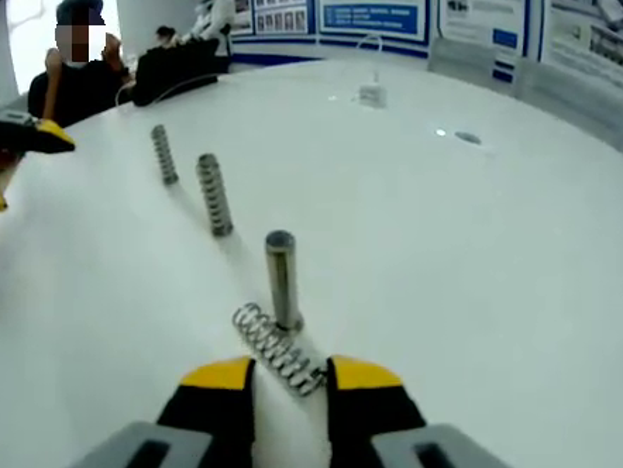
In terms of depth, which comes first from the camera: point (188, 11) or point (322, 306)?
point (322, 306)
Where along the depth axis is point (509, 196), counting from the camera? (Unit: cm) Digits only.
24.2
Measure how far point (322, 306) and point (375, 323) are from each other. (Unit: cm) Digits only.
3.0
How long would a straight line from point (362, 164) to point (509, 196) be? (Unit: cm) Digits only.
15.3
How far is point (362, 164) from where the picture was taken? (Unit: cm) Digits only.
28.0
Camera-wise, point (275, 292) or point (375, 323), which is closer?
point (275, 292)
